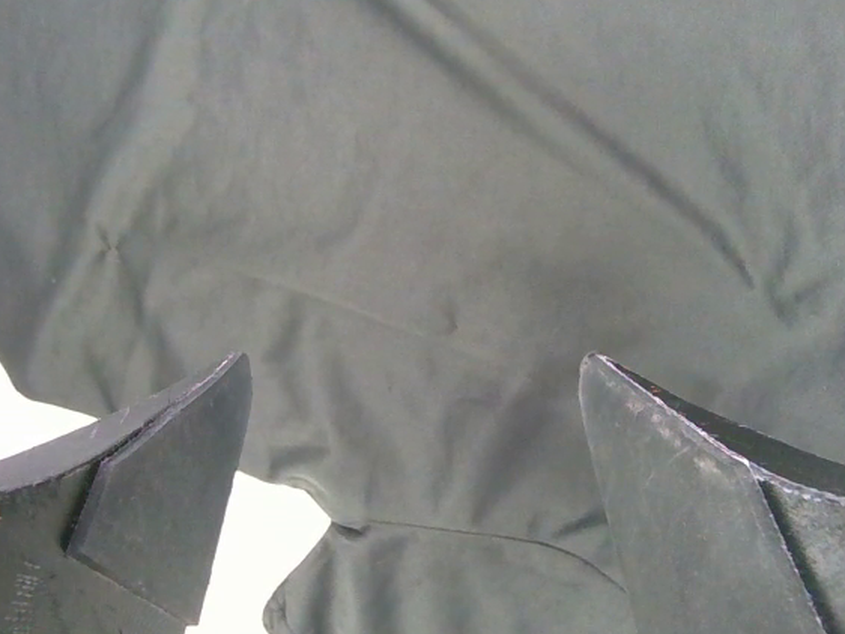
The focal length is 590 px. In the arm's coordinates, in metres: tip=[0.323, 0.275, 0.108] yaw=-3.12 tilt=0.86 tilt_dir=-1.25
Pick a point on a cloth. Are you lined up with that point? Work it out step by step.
Cloth: pixel (415, 169)
Where the gripper would land if lowered vertically: (492, 328)
Gap right in the picture ≈ -0.032 m
Gap up in the picture ≈ 0.064 m
Picture right, in the arm's axes = (cos(yaw), sin(yaw)) = (cos(-3.12), sin(-3.12)) = (-1.000, -0.022)
Picture up, in the arm's axes = (-sin(yaw), cos(yaw)) = (0.022, -1.000)
Move = gap right × picture right + gap up × picture up = -0.032 × (-1.000, -0.022) + 0.064 × (0.022, -1.000) = (0.033, -0.063) m
New position = tip + move = (0.323, 0.275) + (0.033, -0.063) = (0.356, 0.212) m
Distance to move = √(0.033² + (-0.063)²) = 0.071 m
Lined up (within 0.02 m)? 0.071 ≥ 0.02, so no
